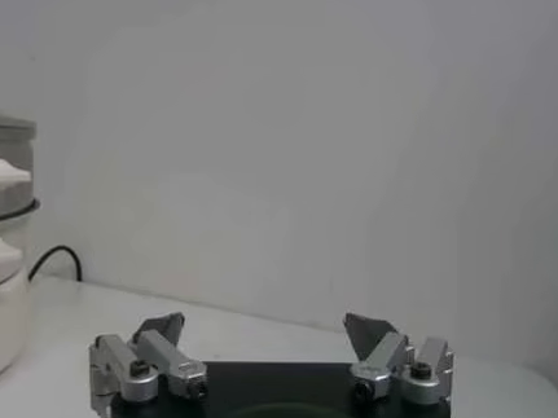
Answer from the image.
Query: Range to the surface at column 55, row 26, in cm?
Result: about 58.3 centimetres
Query: Work out how far the surface at column 556, row 187 is from the surface at column 522, row 246. Report lengths in cm.
Result: about 7.3 centimetres
Query: Is the surface at column 307, row 111 less than 30 centimetres out from the lens?
Result: no
Query: At what distance from the camera does the surface at column 262, row 17 appear, in cm?
Result: about 52.1 centimetres
Query: Is it the surface at column 522, row 246 or the surface at column 87, row 356 that's farther from the camera?
Result: the surface at column 522, row 246
